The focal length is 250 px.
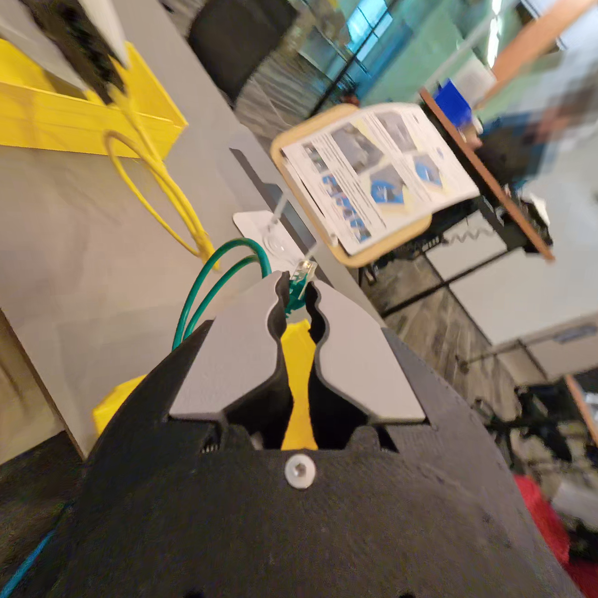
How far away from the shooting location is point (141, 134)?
0.208 metres

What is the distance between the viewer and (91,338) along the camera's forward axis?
0.319 m

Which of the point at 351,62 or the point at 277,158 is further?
the point at 351,62

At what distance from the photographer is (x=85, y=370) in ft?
0.987

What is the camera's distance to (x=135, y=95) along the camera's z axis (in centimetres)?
52.9

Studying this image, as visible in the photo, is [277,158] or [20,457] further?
[20,457]

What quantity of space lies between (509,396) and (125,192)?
4.950 m

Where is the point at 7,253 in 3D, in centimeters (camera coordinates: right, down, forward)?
(-35.7, -5.6, 30.7)

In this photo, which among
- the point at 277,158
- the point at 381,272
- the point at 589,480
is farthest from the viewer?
the point at 589,480

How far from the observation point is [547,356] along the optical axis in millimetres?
4929

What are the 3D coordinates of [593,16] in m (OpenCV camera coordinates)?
(2.861, -2.743, 2.440)

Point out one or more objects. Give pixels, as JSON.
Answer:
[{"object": "green ethernet cord", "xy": [299, 281]}, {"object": "yellow cord", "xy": [168, 191]}]

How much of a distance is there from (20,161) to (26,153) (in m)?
0.020

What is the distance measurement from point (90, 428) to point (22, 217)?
11.56 inches

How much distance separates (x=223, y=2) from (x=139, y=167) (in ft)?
4.142

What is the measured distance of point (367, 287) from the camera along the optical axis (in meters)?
2.464

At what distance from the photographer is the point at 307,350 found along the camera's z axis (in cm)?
43.7

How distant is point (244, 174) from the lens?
2.416ft
